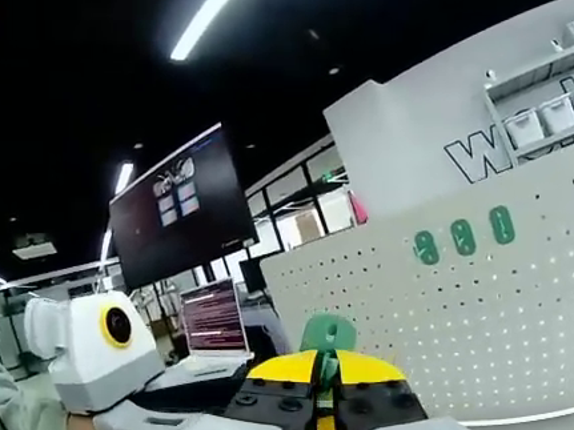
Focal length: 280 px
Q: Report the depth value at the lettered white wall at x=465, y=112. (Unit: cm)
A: approximately 217.7 cm
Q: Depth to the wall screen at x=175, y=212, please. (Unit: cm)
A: approximately 79.5 cm
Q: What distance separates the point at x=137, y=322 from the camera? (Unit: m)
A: approximately 0.155 m
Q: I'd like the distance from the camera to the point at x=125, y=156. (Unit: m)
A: approximately 2.799 m
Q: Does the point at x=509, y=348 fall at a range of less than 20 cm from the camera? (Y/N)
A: N
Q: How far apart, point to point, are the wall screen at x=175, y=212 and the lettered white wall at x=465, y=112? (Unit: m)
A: approximately 2.638 m
